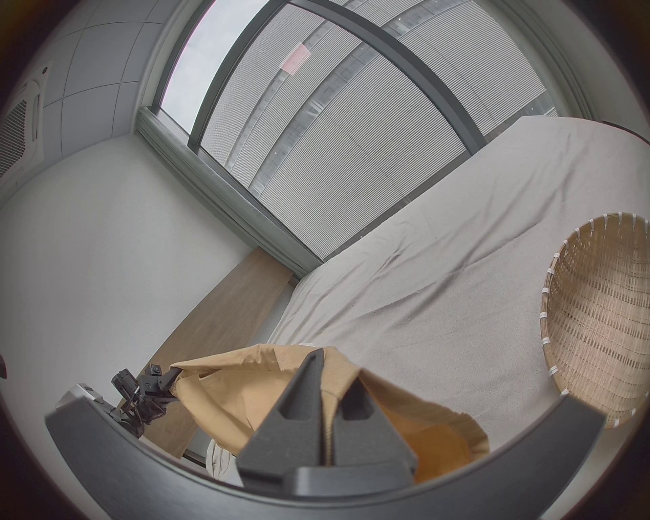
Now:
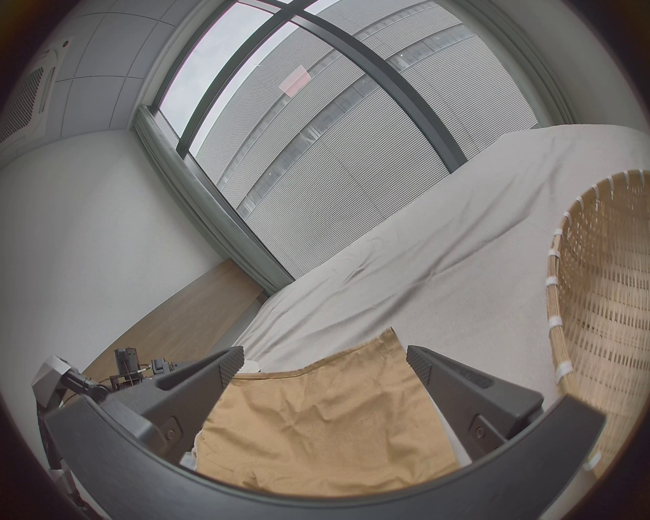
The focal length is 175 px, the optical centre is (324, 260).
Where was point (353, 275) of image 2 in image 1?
[390, 260]
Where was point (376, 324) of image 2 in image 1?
[423, 307]
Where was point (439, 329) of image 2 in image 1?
[472, 311]
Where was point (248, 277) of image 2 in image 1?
[278, 262]
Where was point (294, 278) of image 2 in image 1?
[321, 260]
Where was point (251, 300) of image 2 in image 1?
[283, 284]
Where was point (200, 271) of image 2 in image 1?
[233, 262]
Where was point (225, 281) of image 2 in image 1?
[258, 269]
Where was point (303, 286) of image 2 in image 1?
[336, 269]
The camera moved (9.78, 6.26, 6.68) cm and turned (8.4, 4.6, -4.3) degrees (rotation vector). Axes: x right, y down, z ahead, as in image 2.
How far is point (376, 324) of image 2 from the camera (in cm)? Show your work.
Match in image 1: (423, 307)
Lens distortion: too large to triangulate
Estimated depth ~ 30.9 cm
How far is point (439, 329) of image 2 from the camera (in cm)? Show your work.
Match in image 1: (472, 311)
Lens distortion: too large to triangulate
Estimated depth ~ 20.5 cm
